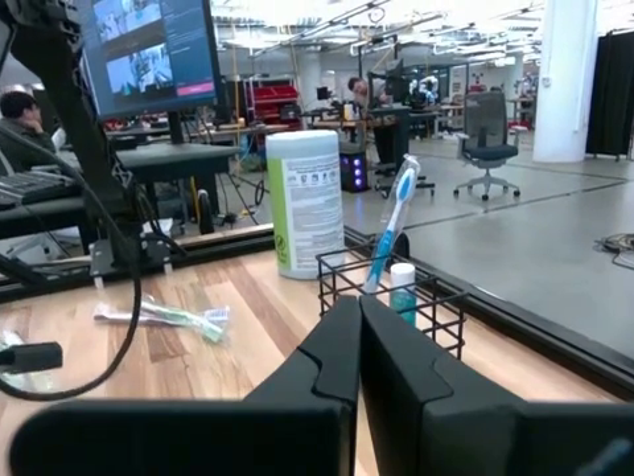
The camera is 263 mm above the table.
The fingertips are 210 mm off the table.
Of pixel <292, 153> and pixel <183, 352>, pixel <183, 352> is lower.
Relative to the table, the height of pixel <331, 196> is 118 mm.
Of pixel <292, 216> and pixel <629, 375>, pixel <292, 216> is higher.
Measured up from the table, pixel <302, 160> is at 175 mm.
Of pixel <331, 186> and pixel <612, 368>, pixel <331, 186> is higher.
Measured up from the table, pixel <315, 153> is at 183 mm.
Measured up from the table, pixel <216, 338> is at 0 mm.
